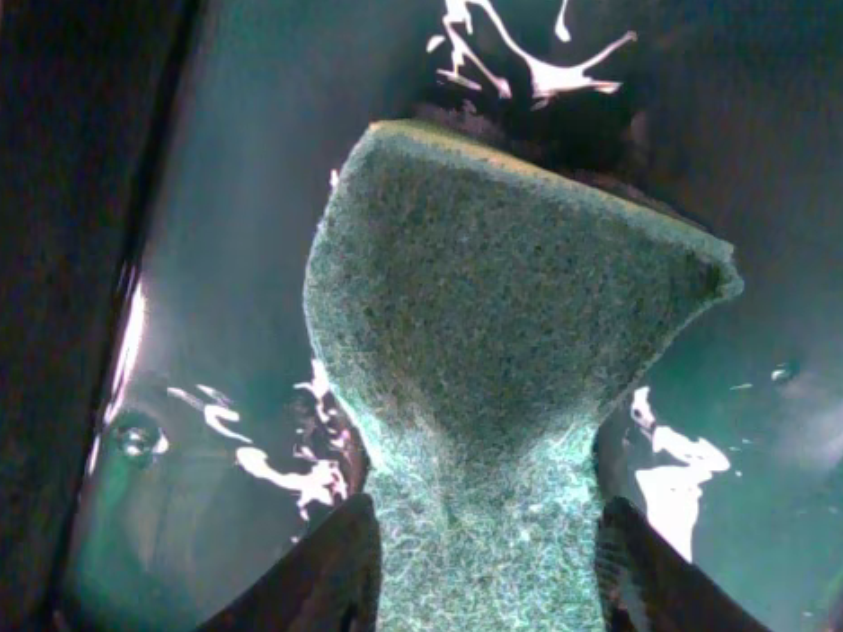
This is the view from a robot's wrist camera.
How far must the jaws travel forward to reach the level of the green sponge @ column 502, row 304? roughly 0.3 in
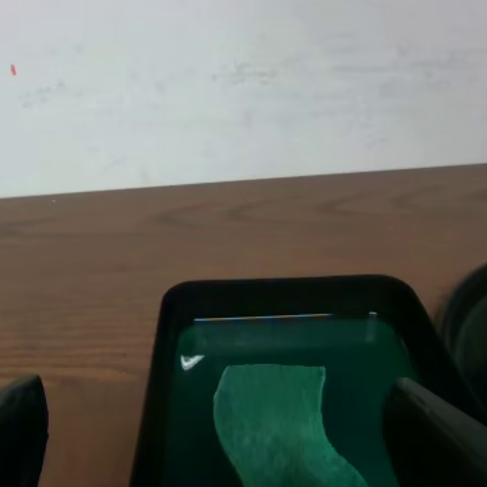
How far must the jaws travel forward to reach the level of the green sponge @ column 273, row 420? roughly 4.3 in
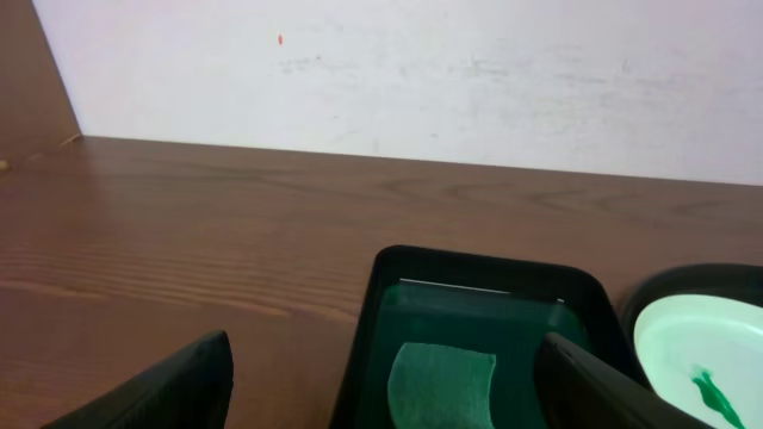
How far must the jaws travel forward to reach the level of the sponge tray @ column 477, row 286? roughly 8.5 in
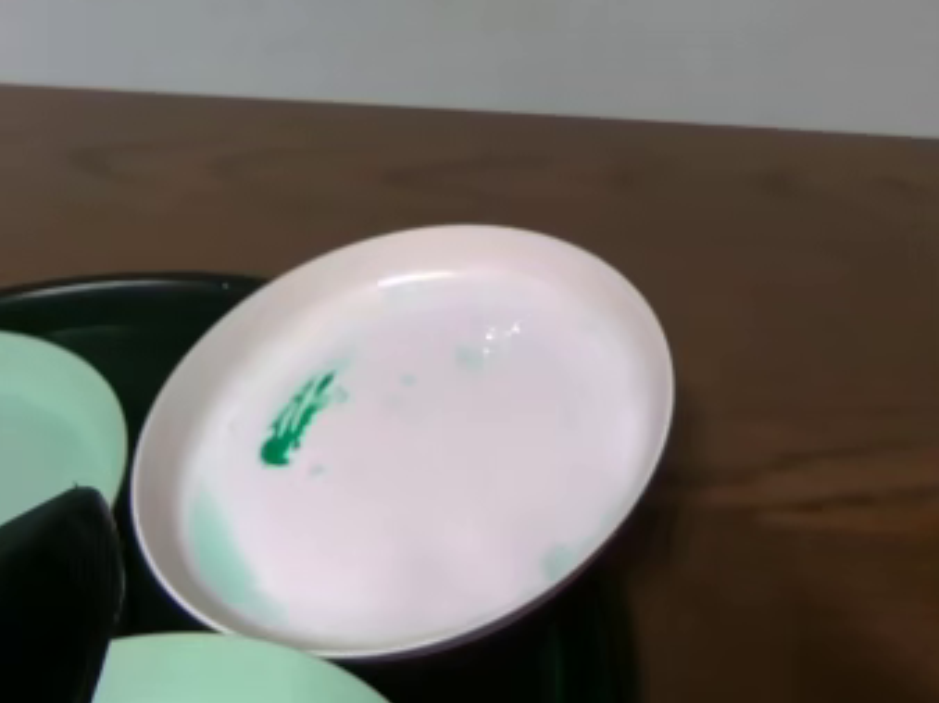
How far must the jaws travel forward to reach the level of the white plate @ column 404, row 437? roughly 7.2 in
